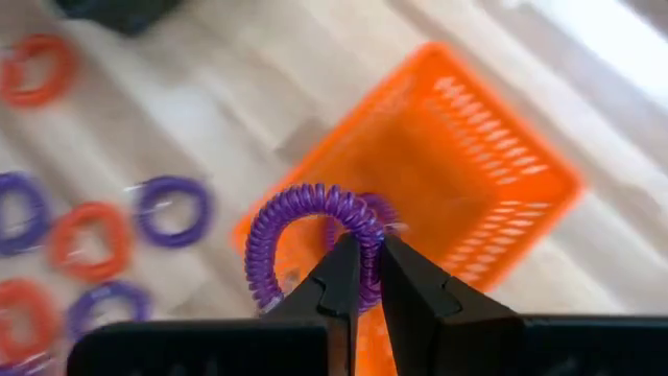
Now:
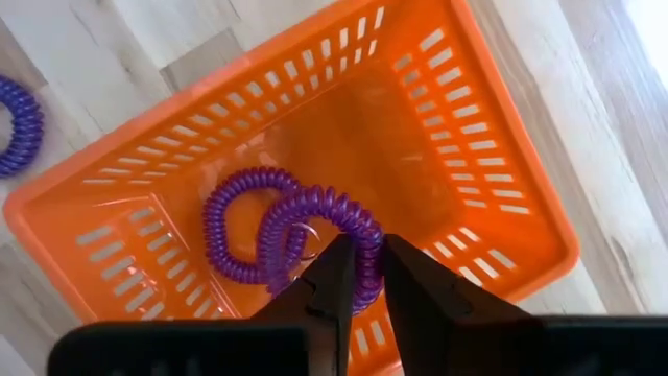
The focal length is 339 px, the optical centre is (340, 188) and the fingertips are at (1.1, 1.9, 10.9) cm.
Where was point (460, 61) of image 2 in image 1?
[467, 91]
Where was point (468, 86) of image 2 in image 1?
[474, 102]
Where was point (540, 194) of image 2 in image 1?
[551, 158]
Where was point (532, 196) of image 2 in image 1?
[546, 160]
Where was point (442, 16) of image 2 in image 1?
[443, 69]
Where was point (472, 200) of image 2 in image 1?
[502, 178]
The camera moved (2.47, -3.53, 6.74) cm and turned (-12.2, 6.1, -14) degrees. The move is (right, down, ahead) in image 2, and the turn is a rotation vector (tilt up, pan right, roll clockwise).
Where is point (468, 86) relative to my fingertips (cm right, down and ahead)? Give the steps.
Same point in image 1: (474, 102)
Lens distortion: small
Corrected for the turn = (474, 102) rotated by (12.2, -6.1, 14) degrees = (468, 59)
Disparity in y = 59 - 86 = -27 px
Pixels from centre = 59 - 188 = -129 px
Depth = (focal length * move down - pixels from centre * move ahead) / disparity = (339 * (-3.53) - (-129) * 6.74) / (-27) = (-1196.67 - (-869.46)) / (-27) = -327.21 / (-27) = 12.1 cm
Right of the camera = (x - centre x) * depth / focal length = (468 - 340) * 12.1 / 339 = 4.6 cm
Down from the camera = (y - centre y) * depth / focal length = (86 - 188) * 12.1 / 339 = -3.6 cm
Offset = (right, down, depth) - fingertips = (4.6, -3.6, 12.1) - (1.1, 1.9, 10.9) = (3.5, -5.5, 1.2) cm
Is that point where the fingertips would close? no
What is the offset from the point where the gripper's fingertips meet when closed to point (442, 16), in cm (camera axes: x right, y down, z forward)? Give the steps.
Same point in image 1: (443, 69)
Lens distortion: small
Corrected for the turn = (443, 69) rotated by (12.2, -6.1, 14) degrees = (449, 14)
Disparity in x = 449 - 442 = 7 px, too small to triangulate
Depth ≈ 10.8 cm
Right of the camera = (x - centre x) * depth / focal length = (442 - 340) * 10.8 / 339 = 3.2 cm
Down from the camera = (y - centre y) * depth / focal length = (16 - 188) * 10.8 / 339 = -5.5 cm
Offset = (right, down, depth) - fingertips = (3.2, -5.5, 10.8) - (1.1, 1.9, 10.9) = (2.1, -7.4, -0.1) cm
Is that point where the fingertips would close? no
